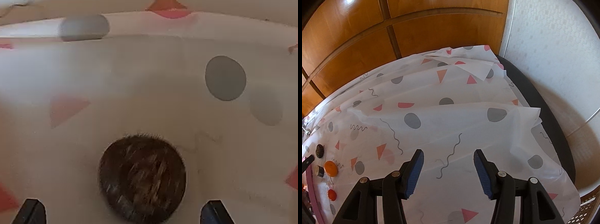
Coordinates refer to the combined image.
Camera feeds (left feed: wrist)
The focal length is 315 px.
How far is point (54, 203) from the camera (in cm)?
15.2
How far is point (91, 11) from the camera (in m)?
0.22
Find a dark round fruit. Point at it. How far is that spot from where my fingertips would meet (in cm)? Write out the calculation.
Where the fingertips would meet: at (121, 204), depth ~ 13.1 cm
Dark round fruit: at (143, 179), depth ~ 14.2 cm
Ahead = object depth - fingertip depth = 14.2 - 13.1 = 1.1 cm
Right of the fingertips ~ 1.0 cm
Down from the fingertips ~ -0.9 cm
Distance = sqrt(ahead**2 + right**2 + down**2) = sqrt(1.1**2 + 1.0**2 + (-0.9)**2) = 1.7 cm
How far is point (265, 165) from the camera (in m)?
0.18
